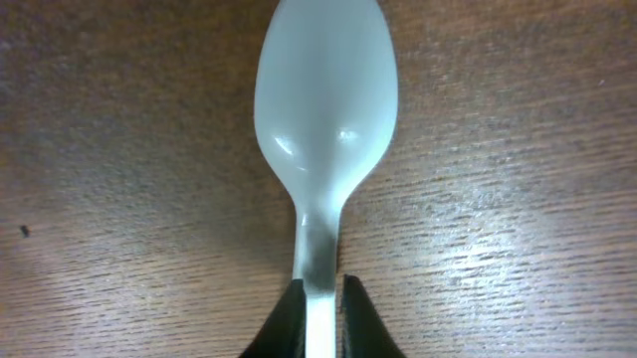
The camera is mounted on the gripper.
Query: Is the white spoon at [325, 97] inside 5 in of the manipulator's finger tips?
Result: yes
